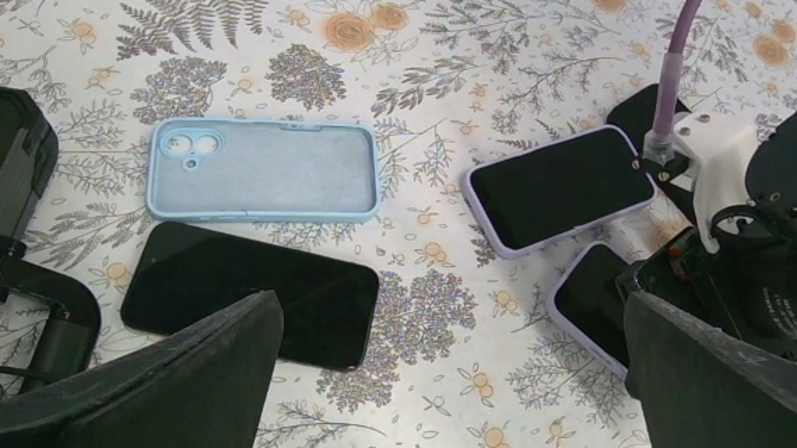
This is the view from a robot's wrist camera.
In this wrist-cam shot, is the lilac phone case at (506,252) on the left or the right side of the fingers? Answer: Right
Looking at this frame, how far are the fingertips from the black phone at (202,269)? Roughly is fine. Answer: 27 centimeters
